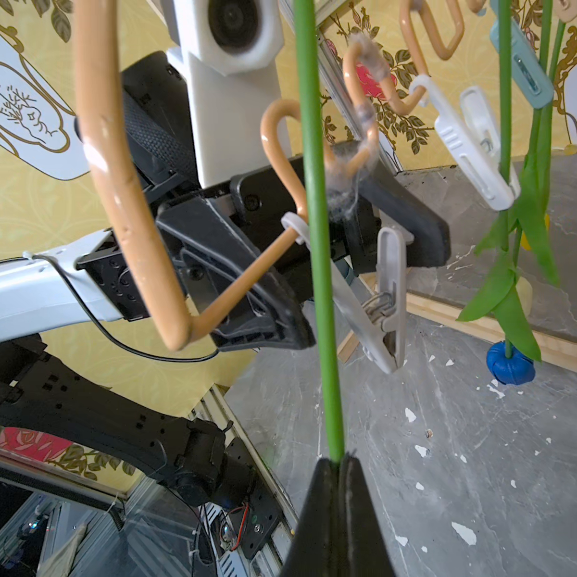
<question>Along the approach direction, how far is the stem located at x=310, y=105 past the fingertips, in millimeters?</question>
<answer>20</answer>
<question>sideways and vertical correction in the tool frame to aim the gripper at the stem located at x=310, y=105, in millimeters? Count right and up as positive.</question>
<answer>-6, 90</answer>
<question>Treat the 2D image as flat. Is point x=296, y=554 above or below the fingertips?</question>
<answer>below</answer>
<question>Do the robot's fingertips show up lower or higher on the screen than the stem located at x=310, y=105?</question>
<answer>lower</answer>
